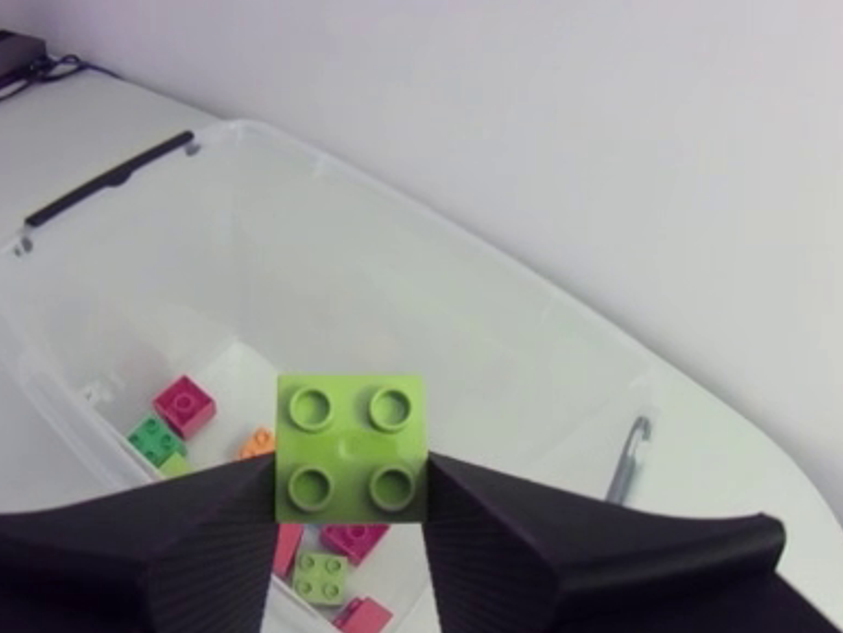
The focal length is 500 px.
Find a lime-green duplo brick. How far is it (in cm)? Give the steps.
Location: (350, 415)
Opposite edges: (276, 449), (426, 449)
Apparent size = 426 - 276 = 150 px
Physical size ≈ 3.0 cm
Depth = focal length × physical size / apparent size = 500 × 3.0 / 150 = 10.0 cm
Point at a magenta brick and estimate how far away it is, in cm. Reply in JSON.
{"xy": [350, 540], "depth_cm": 28.3}
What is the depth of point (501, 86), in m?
0.41
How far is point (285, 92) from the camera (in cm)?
54.2
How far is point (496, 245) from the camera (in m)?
0.52
